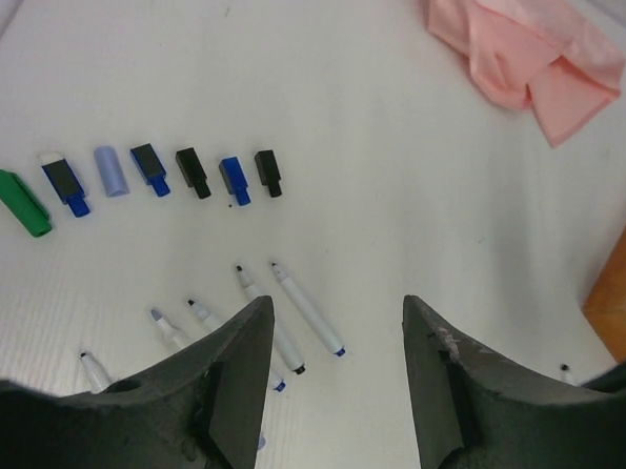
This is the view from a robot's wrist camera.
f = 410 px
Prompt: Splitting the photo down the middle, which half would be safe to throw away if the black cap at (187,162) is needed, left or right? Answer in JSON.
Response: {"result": "right"}

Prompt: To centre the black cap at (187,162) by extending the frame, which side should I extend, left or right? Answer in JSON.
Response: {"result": "left"}

